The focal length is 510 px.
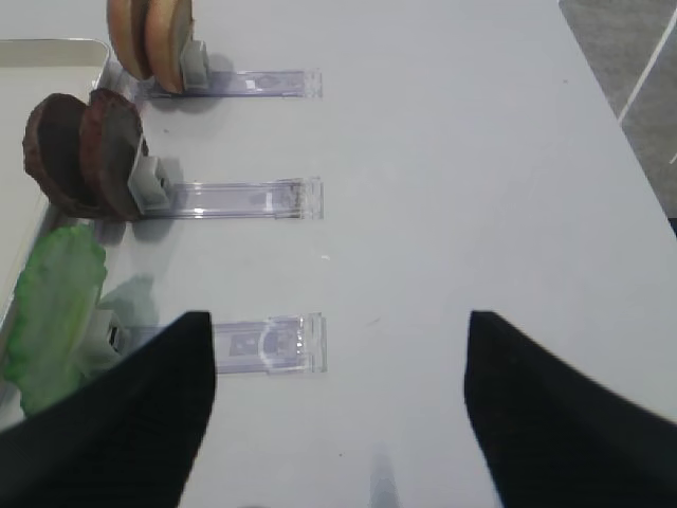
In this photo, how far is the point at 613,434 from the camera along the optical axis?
6.9 centimetres

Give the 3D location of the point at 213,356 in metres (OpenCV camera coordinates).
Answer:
(-0.030, 0.028, 0.121)

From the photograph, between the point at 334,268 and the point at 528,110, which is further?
the point at 528,110

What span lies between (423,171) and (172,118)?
0.763 feet

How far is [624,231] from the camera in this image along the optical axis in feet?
1.319

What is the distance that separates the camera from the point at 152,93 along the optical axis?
1.607ft

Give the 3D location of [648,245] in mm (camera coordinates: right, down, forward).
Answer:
(233, 6, 394)

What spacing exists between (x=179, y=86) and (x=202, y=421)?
40.5cm

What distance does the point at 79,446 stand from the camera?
0.216ft

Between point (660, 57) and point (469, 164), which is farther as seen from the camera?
point (660, 57)

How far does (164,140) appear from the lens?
45.7 cm

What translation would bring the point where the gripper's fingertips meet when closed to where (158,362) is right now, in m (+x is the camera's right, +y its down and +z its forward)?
(-0.032, -0.003, -0.030)

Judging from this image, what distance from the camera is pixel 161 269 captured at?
376 millimetres

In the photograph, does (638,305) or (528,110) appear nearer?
(638,305)

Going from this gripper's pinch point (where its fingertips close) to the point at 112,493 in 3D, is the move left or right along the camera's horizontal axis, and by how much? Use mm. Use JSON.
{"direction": "left", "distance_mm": 31}

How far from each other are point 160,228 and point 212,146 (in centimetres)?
9.4

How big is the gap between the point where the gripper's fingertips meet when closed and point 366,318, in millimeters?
234

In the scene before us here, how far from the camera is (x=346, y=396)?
0.322m

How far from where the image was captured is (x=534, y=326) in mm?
353

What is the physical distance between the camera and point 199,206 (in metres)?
0.411

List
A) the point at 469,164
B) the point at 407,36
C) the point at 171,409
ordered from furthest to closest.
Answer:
the point at 407,36, the point at 469,164, the point at 171,409

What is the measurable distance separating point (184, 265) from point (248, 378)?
0.102 metres

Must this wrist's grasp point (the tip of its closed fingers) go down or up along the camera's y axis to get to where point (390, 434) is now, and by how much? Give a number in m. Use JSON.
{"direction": "down", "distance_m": 0.092}

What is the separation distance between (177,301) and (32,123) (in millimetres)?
148

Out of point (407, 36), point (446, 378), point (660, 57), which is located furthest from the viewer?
point (660, 57)

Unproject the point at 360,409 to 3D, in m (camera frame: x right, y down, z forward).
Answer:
(0.011, 0.105, 0.317)

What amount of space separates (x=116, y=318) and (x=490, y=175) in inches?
12.01
